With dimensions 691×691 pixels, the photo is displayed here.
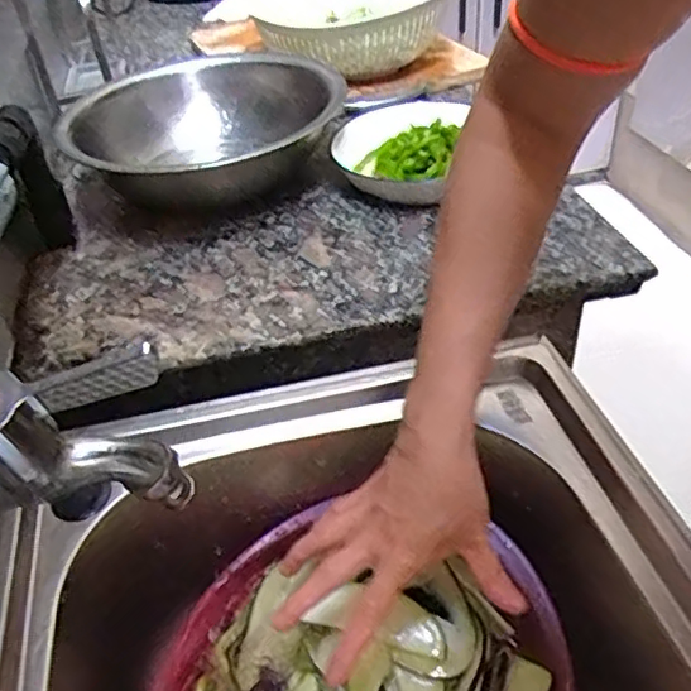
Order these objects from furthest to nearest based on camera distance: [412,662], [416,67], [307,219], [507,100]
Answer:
[416,67] > [307,219] > [412,662] > [507,100]

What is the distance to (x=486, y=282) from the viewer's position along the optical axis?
0.42m

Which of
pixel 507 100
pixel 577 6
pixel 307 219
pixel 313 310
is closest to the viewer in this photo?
pixel 577 6

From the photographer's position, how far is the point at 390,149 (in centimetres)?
65.7

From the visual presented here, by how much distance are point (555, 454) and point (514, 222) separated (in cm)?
14.7

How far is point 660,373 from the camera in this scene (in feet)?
5.83

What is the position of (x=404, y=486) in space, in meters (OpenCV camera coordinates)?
(0.034, 0.082, 0.422)

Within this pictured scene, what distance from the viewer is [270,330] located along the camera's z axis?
512 mm

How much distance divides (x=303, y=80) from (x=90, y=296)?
325 mm

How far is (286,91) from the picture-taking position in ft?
2.32

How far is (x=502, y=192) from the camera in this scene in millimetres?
409

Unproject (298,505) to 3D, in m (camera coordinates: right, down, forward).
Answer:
(-0.034, 0.112, 0.501)

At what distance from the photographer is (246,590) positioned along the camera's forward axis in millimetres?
483

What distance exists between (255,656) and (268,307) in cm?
23.8

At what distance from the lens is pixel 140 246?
1.999 ft

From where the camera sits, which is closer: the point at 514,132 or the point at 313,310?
the point at 514,132

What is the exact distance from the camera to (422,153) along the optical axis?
622mm

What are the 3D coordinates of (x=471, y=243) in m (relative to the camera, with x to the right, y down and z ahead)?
(0.074, -0.061, 0.418)

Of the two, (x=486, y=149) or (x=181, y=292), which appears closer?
(x=486, y=149)

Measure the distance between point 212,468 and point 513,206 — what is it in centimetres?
25.2

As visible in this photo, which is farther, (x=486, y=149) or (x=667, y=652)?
(x=667, y=652)

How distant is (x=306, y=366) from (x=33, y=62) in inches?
18.32

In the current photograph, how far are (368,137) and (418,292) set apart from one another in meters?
0.22
